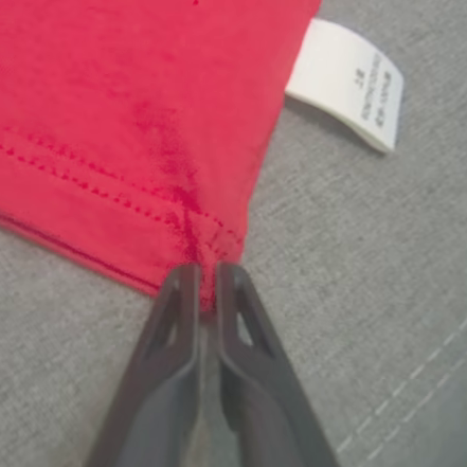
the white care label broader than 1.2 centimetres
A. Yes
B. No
A
